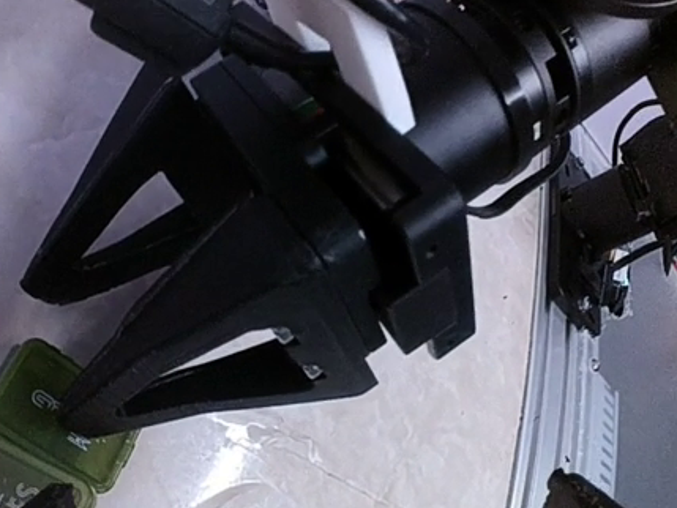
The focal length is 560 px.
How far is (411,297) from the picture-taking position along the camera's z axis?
0.110 m

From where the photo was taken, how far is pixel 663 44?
15.0 centimetres

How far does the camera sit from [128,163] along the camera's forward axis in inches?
5.58

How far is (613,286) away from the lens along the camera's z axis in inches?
18.23

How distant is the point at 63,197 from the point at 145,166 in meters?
0.051

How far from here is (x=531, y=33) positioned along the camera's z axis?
0.420ft

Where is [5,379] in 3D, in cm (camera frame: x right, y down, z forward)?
(-8.4, 3.2, 12.1)

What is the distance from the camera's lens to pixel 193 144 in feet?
0.491

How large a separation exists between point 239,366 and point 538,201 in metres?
0.356

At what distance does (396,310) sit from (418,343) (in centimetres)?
2.0

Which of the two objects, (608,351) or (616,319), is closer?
(608,351)

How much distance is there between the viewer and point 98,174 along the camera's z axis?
139 mm

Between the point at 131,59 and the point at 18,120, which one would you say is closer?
the point at 18,120

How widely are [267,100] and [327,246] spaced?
0.141 feet

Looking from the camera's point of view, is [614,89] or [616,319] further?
[616,319]

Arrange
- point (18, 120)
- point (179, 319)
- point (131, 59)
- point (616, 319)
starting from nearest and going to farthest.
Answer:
point (179, 319)
point (18, 120)
point (131, 59)
point (616, 319)

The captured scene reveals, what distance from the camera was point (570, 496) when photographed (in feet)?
0.284

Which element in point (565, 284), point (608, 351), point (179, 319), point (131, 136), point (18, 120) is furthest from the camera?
point (608, 351)

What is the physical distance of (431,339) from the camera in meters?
0.132

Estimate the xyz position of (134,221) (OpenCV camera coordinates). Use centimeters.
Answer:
(-7.4, -1.2, 19.5)

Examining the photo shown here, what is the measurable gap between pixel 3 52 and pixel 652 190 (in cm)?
42.1

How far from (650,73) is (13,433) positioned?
219mm

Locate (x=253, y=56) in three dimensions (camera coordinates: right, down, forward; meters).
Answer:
(-0.018, -0.041, 0.111)
